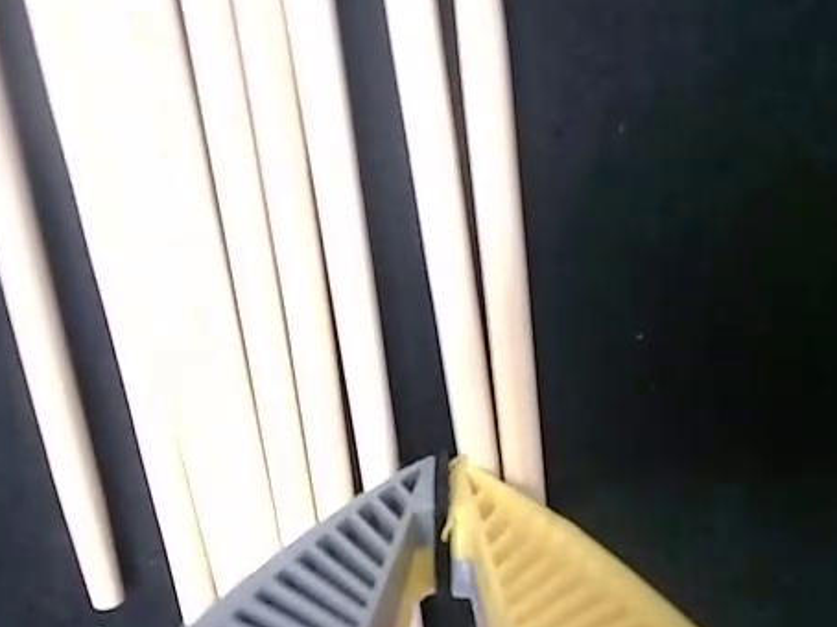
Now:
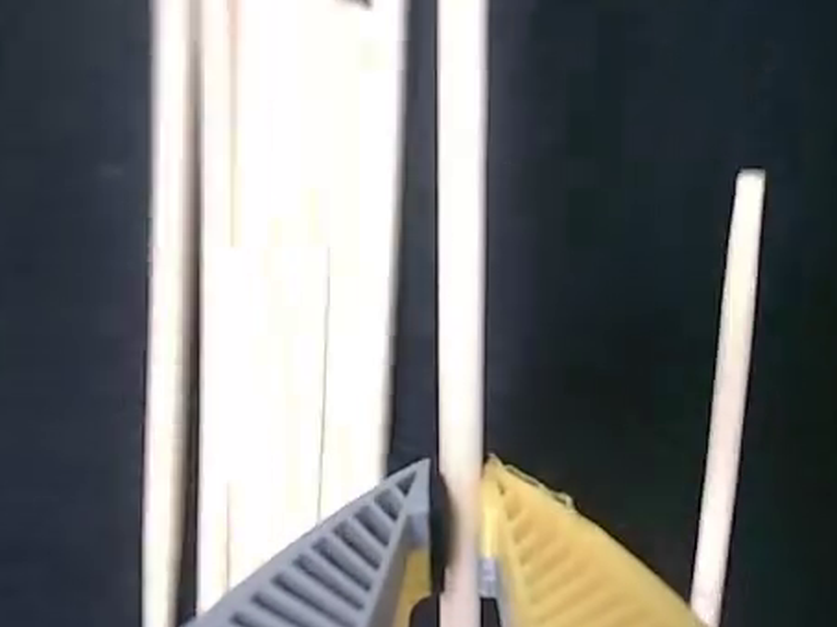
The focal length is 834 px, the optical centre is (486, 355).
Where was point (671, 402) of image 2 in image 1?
[736, 208]
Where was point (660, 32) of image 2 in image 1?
out of view
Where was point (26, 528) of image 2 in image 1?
out of view
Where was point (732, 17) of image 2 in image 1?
out of view
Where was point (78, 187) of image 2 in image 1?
out of view
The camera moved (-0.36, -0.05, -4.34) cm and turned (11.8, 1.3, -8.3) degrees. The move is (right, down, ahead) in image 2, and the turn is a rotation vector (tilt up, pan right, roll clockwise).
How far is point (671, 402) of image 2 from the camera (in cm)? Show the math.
In image 1: (736, 208)
Lens distortion: small
With the camera's turn undone = (736, 208) rotated by (-11.8, -1.3, 8.3) degrees = (719, 417)
Parallax in x = 719 - 671 = 48 px
Pixels from centre = 719 - 486 = 233 px
Depth = (focal length · move right - pixels from centre · move ahead) / parallax = (834 · (-0.36) - 233 · (-4.34)) / 48 = (-300.24 - (-1011.22)) / 48 = 710.98 / 48 = 14.8 cm
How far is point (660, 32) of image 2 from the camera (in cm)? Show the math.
In image 1: out of view, so can't triangulate
Estimated depth ≈ 13.7 cm
